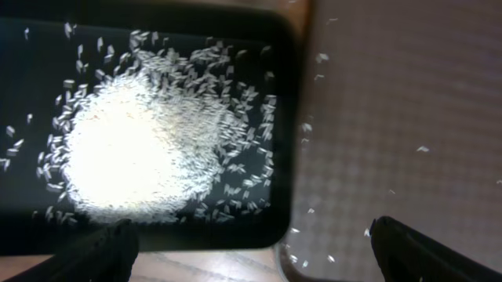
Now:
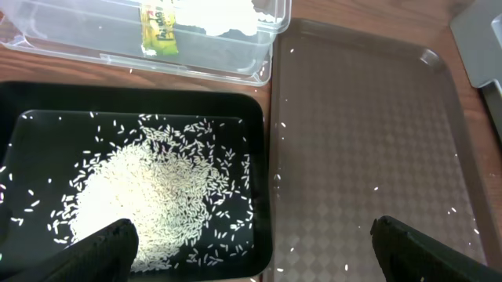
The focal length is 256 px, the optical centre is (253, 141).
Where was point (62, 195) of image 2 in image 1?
[48, 135]
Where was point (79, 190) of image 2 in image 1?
[67, 130]
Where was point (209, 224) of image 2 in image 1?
[221, 178]
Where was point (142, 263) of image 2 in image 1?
[146, 215]
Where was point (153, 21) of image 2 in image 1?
out of view
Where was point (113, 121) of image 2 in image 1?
[98, 40]
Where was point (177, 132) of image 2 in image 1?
[183, 60]
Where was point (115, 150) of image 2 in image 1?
[105, 80]
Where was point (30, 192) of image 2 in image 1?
[11, 129]
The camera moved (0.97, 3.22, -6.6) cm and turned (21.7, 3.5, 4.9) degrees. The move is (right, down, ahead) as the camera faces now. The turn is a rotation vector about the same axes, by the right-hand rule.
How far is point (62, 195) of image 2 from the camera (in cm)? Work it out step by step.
In image 1: (48, 135)
Lens distortion: small
Without the rotation = (48, 135) rotated by (-21.7, -3.5, -4.9) degrees = (7, 260)
Parallax in y = 260 − 195 = 65 px
Pixels from centre = 260 − 141 = 119 px
Depth = (focal length × move down − pixels from centre × move ahead) ÷ parallax = (256 × 3.22 − 119 × (-6.6)) ÷ 65 = (824.32 − (-785.4)) ÷ 65 = 1609.72 ÷ 65 = 24.8 cm
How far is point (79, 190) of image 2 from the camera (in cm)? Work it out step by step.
In image 1: (67, 130)
Lens distortion: small
Without the rotation = (67, 130) rotated by (-21.7, -3.5, -4.9) degrees = (31, 252)
Parallax in y = 252 − 190 = 62 px
Pixels from centre = 252 − 141 = 111 px
Depth = (focal length × move down − pixels from centre × move ahead) ÷ parallax = (256 × 3.22 − 111 × (-6.6)) ÷ 62 = (824.32 − (-732.6)) ÷ 62 = 1556.92 ÷ 62 = 25.1 cm
